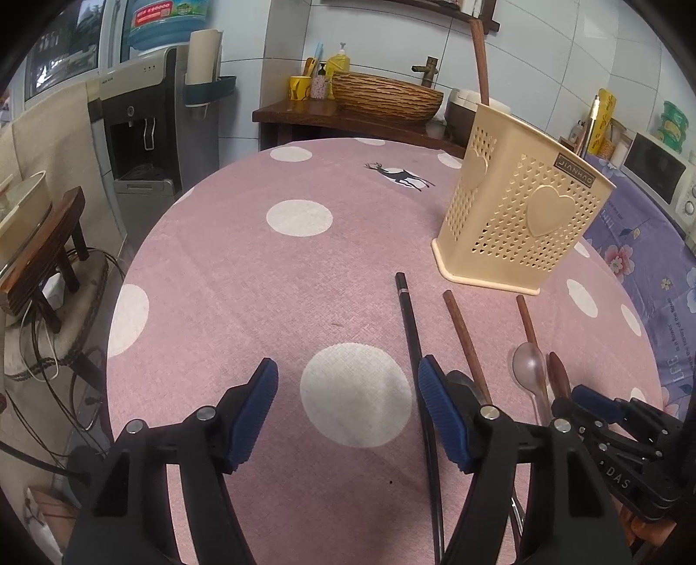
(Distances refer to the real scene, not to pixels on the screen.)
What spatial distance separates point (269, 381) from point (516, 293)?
0.831 feet

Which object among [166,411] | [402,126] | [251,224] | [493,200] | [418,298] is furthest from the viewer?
[402,126]

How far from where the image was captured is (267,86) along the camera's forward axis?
2.200 ft

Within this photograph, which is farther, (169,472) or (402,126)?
(402,126)

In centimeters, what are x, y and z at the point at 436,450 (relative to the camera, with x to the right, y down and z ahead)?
(5.2, 9.5, 13.2)

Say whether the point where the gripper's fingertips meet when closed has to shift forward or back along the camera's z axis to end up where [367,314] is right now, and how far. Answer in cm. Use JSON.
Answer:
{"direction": "forward", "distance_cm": 6.5}

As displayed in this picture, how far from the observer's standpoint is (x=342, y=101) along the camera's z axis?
2.293 ft

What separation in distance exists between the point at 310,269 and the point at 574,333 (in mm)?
292

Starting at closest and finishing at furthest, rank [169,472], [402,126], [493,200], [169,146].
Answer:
[169,472] → [493,200] → [169,146] → [402,126]

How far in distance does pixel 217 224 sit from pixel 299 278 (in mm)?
115

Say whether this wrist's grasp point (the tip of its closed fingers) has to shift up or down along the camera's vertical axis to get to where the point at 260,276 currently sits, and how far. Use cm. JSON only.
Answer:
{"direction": "up", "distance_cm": 4.7}

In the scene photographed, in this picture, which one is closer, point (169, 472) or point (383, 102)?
point (169, 472)

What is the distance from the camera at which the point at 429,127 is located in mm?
761

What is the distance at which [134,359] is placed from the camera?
0.136 metres

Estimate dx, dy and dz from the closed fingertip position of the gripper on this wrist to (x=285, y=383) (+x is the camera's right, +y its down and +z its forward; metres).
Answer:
(-0.038, 0.021, 0.020)

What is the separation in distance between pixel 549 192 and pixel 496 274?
97 mm

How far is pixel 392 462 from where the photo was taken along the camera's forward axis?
12.7 cm

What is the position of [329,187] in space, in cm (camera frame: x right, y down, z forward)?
(-2.4, -13.1, 32.1)

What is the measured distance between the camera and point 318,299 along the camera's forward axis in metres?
0.198

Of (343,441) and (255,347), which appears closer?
(343,441)

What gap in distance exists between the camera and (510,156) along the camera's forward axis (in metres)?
0.140

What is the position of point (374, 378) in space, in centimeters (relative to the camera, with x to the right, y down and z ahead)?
(1.6, 5.5, 16.2)

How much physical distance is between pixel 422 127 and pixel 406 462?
2.930 feet

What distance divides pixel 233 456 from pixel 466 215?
0.220 metres

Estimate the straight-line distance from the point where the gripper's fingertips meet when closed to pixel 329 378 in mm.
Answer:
35

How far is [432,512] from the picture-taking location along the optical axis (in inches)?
4.14

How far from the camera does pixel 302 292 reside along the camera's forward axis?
0.201 meters
